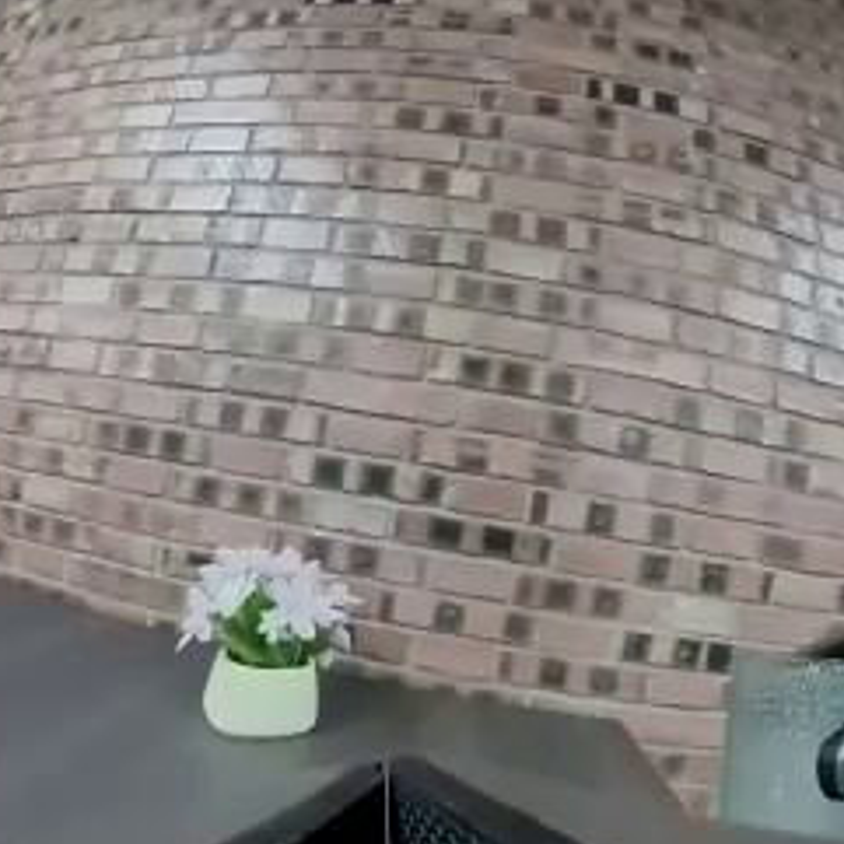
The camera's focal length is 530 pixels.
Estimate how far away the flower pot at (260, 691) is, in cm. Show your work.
Actual size ~ 11.9 cm
Opposite edges: (204, 690), (315, 706)
Size in the image = sqrt((315 - 204)**2 + (706 - 690)**2) = 112 px
Distance = focal length * actual size / size in the image = 530 * 11.9 / 112 = 56.3 cm
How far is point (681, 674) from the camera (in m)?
0.718
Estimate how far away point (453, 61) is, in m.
0.754
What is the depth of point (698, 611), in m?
0.717
